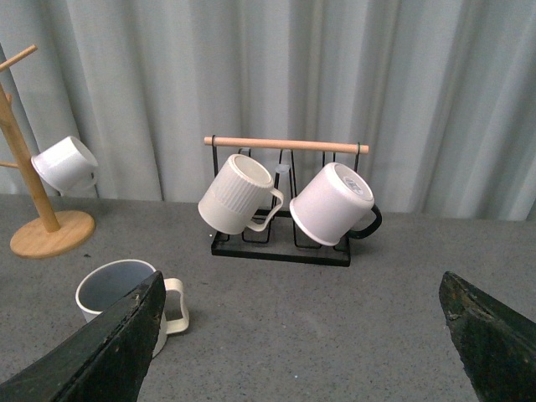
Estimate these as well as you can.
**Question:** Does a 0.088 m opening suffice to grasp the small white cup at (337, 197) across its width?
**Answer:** Nope.

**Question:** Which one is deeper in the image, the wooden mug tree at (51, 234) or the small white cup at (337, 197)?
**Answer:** The wooden mug tree.

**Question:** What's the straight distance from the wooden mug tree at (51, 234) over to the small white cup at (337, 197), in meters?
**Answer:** 0.501 m.

